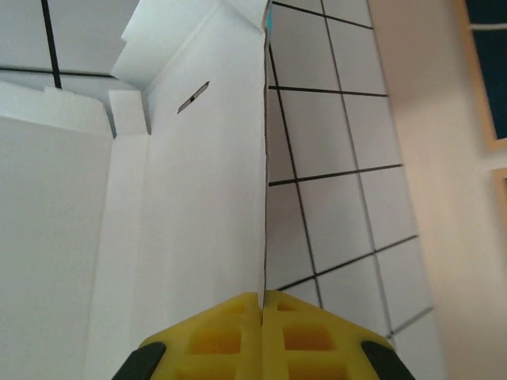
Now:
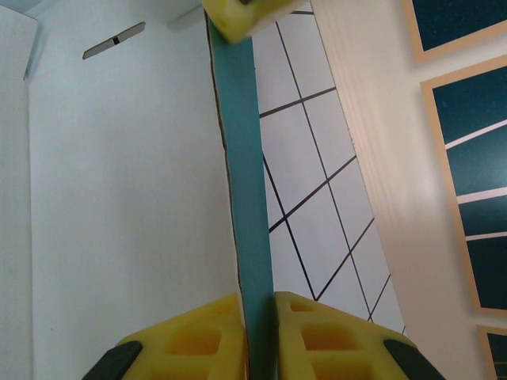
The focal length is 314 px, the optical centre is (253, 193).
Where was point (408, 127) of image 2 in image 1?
[476, 214]
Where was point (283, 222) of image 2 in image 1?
[312, 280]
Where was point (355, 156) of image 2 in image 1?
[415, 235]
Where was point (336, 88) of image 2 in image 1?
[401, 166]
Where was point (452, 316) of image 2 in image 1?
out of view
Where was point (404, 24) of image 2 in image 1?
[475, 113]
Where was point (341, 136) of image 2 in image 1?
[401, 213]
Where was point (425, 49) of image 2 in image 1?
[498, 137]
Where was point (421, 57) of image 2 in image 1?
[494, 145]
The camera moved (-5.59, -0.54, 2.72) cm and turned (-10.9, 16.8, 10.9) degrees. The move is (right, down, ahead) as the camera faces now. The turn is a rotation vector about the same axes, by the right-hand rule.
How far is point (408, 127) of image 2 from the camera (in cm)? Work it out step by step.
Match in image 1: (476, 214)
Lens distortion: small
Without the rotation = (476, 214) rotated by (10.9, -16.8, -10.9) degrees = (356, 126)
Disparity in x = 356 - 408 = -52 px
Pixels from centre = 356 - 253 = 103 px
Depth = (focal length * move right - pixels from centre * move ahead) / disparity = (314 * (-5.59) - 103 * 2.72) / (-52) = (-1755.26 - 280.16) / (-52) = -2035.42 / (-52) = 39.1 cm
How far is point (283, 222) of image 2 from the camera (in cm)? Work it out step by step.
Match in image 1: (312, 280)
Lens distortion: small
Without the rotation = (312, 280) rotated by (10.9, -16.8, -10.9) degrees = (228, 214)
Disparity in x = 228 - 283 = -55 px
Pixels from centre = 228 - 253 = -25 px
Depth = (focal length * move right - pixels from centre * move ahead) / disparity = (314 * (-5.59) - (-25) * 2.72) / (-55) = (-1755.26 - (-68)) / (-55) = -1687.26 / (-55) = 30.7 cm
